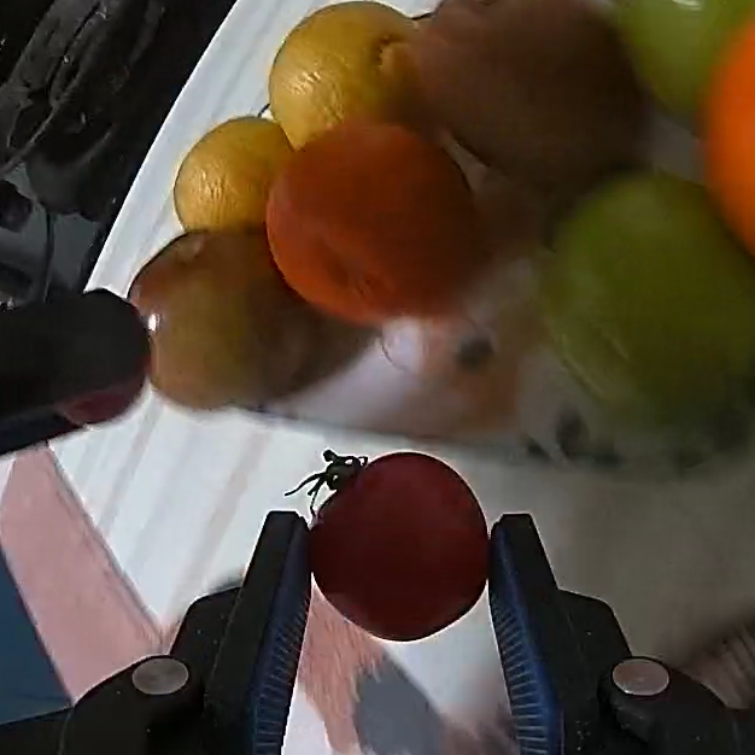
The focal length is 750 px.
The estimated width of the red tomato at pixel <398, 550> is 0.03m.
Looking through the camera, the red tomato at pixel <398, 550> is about 0.12m away.
